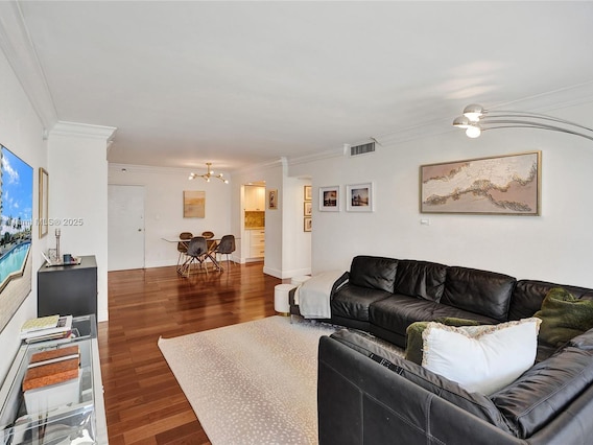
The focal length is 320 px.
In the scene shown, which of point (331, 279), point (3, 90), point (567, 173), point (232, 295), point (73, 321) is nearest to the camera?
point (3, 90)

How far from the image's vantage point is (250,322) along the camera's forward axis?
13.1 feet

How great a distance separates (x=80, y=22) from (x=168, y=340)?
289 centimetres

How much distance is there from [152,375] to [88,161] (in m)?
2.68

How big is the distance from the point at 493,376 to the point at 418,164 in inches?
124

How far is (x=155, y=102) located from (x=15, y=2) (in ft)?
4.93

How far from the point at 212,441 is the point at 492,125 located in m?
3.69

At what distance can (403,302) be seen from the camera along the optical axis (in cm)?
333

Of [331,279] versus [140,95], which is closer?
[140,95]

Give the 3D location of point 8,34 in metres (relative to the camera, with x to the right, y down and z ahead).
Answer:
(-1.51, -0.98, 1.62)

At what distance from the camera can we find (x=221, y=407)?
7.43ft

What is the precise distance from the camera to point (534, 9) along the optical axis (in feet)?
5.61

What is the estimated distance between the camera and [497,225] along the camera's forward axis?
341cm

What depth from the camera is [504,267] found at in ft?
11.1

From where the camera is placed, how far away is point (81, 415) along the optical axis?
1.39 m

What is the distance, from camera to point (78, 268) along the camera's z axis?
9.59 ft

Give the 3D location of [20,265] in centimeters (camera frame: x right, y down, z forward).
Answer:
(-170, 27, 190)

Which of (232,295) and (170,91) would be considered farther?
(232,295)

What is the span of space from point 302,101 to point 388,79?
82 centimetres

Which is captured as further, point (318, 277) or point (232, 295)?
point (232, 295)

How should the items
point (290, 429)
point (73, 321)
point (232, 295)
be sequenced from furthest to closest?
point (232, 295), point (73, 321), point (290, 429)

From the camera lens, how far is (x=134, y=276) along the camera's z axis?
6488 millimetres

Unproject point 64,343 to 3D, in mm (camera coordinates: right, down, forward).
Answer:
(-1512, 783, 2030)
